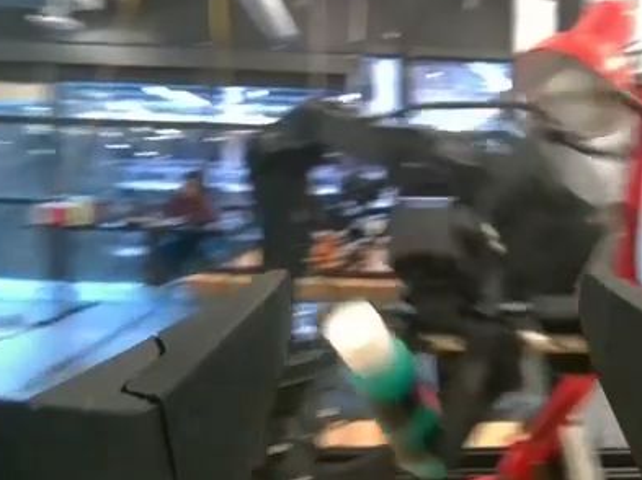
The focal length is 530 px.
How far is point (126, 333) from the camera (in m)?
3.793
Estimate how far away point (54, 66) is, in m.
4.336
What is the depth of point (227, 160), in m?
4.391
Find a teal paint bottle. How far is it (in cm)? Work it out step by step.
Position in the image: (374, 355)
Edge pixels: (371, 403), (418, 376)
Apparent span = sqrt((418 - 371)**2 + (403 - 376)**2) = 54 px
True span ~ 2.8 cm
Distance from the camera = focal length * true span / apparent span = 530 * 2.8 / 54 = 27.5 cm
